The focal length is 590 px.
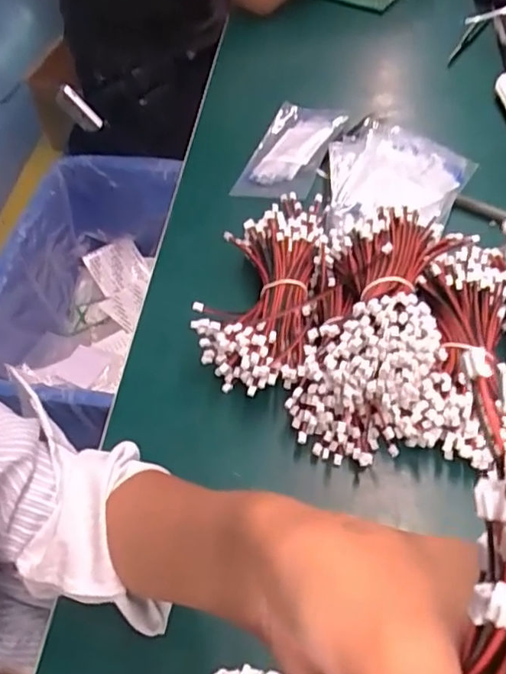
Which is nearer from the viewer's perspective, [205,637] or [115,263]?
[205,637]

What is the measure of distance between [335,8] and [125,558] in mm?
704

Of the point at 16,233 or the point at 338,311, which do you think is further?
the point at 16,233

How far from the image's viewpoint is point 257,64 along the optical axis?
2.519ft

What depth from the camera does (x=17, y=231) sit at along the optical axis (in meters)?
0.767

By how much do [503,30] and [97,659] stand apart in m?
0.735

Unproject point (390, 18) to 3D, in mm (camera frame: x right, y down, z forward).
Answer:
(166, -385, 732)

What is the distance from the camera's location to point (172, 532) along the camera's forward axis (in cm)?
24.3

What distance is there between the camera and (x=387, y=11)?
750 mm

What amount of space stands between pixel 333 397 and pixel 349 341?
1.75 inches

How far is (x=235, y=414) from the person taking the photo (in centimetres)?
46.2

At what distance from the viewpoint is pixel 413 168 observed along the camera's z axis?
554 millimetres

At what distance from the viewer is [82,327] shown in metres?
0.902

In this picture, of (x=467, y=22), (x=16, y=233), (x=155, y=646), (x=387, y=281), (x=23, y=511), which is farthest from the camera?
(x=16, y=233)

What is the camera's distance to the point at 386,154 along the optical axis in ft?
1.858

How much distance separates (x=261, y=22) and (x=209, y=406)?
554 mm

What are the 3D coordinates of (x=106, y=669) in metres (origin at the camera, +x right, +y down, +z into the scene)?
(-0.089, 0.202, 0.356)

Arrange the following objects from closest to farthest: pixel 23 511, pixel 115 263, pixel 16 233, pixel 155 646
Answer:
pixel 23 511
pixel 155 646
pixel 16 233
pixel 115 263

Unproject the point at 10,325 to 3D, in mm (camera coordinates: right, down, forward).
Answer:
(-311, -14, 772)

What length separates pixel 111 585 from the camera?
29.9cm

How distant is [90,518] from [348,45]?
2.093ft

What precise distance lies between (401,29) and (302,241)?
40.1cm

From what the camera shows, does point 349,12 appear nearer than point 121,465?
No
